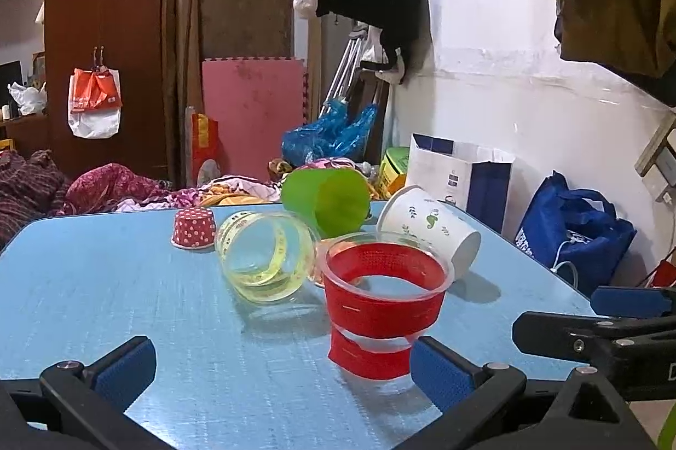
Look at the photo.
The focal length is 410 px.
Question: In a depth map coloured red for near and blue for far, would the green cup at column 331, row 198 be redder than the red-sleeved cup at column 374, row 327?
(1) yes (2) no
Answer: 2

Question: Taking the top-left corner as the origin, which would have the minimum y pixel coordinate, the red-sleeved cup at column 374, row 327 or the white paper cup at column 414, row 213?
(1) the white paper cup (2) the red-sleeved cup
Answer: 1

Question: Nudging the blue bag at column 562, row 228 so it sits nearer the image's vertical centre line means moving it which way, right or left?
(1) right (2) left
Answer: 2

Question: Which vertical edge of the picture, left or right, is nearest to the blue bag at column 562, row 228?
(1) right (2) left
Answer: 1

